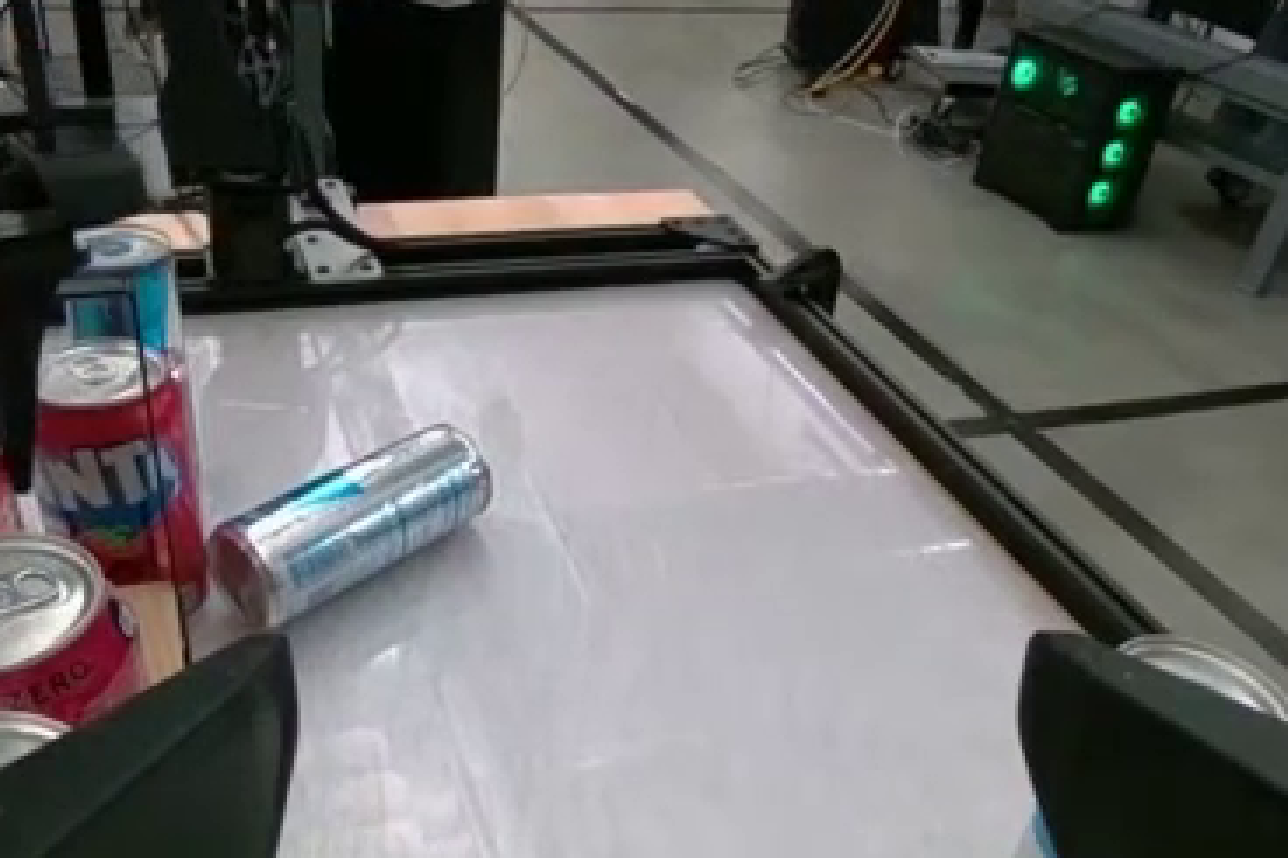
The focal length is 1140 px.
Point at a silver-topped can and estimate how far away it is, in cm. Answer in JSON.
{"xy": [369, 513], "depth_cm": 52.1}
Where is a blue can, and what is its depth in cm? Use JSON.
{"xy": [127, 285], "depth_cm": 51.4}
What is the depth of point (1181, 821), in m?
0.086
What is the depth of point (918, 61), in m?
4.715
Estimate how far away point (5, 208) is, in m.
0.333
